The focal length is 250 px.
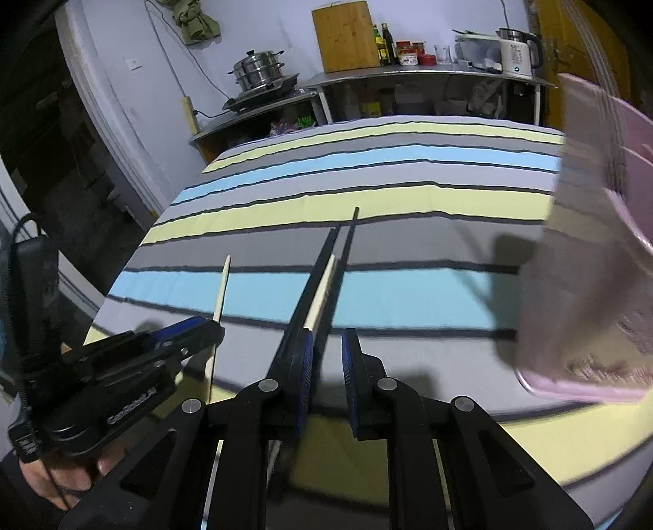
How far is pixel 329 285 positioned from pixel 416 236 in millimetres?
78

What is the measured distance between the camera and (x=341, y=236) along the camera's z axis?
0.210m

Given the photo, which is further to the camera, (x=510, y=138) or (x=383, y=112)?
(x=383, y=112)

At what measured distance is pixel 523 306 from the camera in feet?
0.400

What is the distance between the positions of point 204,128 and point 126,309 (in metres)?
1.263

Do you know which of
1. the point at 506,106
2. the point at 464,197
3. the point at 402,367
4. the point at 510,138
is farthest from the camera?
the point at 506,106

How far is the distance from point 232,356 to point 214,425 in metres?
0.108

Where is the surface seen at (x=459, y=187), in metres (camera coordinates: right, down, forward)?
(0.133, -0.085, 0.211)

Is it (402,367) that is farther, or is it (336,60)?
(336,60)

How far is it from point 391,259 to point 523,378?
12.4 cm

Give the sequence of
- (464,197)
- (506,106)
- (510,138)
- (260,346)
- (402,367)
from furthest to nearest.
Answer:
(506,106) > (510,138) > (464,197) > (260,346) > (402,367)

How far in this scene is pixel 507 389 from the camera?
100mm

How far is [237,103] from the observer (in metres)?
0.945

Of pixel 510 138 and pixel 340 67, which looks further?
pixel 340 67

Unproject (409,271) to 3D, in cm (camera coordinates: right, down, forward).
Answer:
(5.9, -0.2, 16.9)

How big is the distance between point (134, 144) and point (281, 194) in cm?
110.6

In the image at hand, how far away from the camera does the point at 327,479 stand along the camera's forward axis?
10.0cm

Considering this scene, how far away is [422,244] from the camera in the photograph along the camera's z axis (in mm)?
180

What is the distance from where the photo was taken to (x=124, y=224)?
7.721 feet

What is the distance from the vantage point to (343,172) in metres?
0.280

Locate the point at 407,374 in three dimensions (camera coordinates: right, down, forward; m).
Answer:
(0.046, 0.056, 0.126)

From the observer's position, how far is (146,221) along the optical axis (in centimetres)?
158.9

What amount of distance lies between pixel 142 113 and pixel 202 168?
50.5 cm
